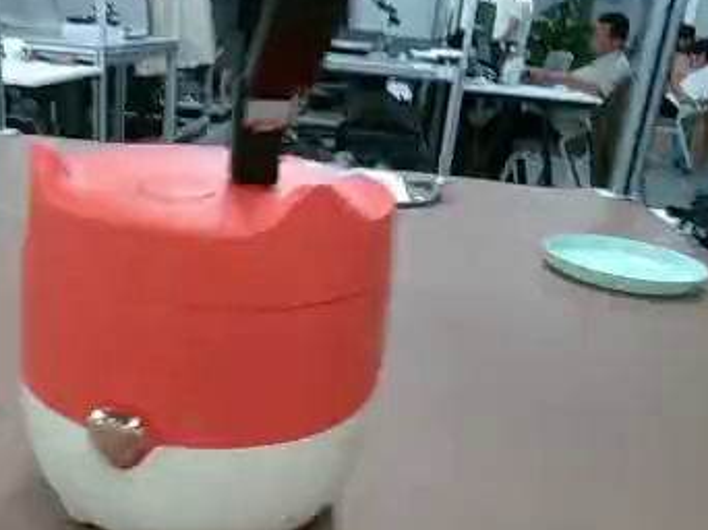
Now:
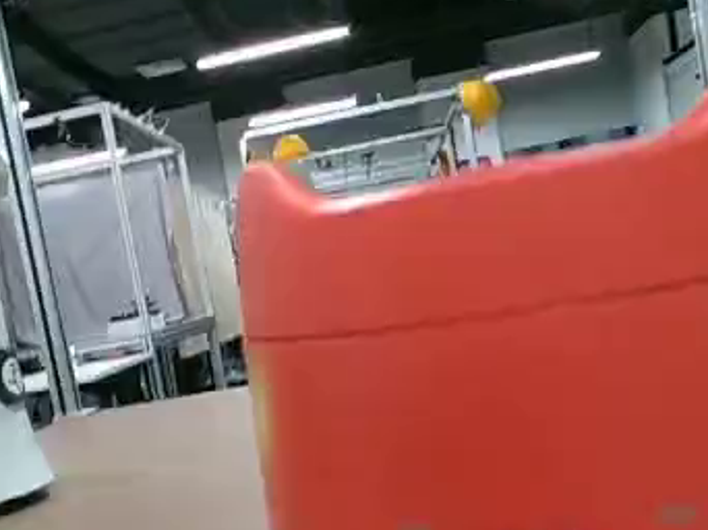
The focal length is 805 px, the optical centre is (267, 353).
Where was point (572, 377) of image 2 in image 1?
[150, 339]
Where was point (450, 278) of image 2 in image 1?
[101, 269]
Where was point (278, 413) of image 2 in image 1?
[22, 295]
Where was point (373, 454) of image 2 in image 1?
[55, 342]
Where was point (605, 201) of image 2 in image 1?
[183, 257]
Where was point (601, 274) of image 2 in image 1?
[174, 293]
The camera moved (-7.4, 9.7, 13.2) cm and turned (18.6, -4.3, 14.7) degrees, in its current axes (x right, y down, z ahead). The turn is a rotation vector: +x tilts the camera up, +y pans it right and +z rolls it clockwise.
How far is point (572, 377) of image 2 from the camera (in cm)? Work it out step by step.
Match in image 1: (150, 339)
Lens distortion: small
With the camera's turn undone = (150, 339) rotated by (-18.6, 4.3, -14.7) degrees = (241, 629)
Parallax in x = 241 − 572 = -331 px
Pixels from centre = 241 − 267 = -26 px
Depth = (focal length × move right − pixels from centre × move ahead) ÷ parallax = (805 × (-7.4) − (-26) × 13.2) ÷ (-331) = (-5957 − (-343.2)) ÷ (-331) = -5613.8 ÷ (-331) = 17.0 cm
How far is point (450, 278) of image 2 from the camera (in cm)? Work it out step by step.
Match in image 1: (101, 269)
Lens distortion: small
With the camera's turn undone = (101, 269) rotated by (-18.6, 4.3, -14.7) degrees = (177, 569)
Parallax in y = 569 − 278 = 291 px
Pixels from centre = 569 − 353 = 216 px
Depth = (focal length × move down − pixels from centre × move ahead) ÷ parallax = (805 × 9.7 − 216 × 13.2) ÷ 291 = (7808.5 − 2851.2) ÷ 291 = 4957.3 ÷ 291 = 17.0 cm
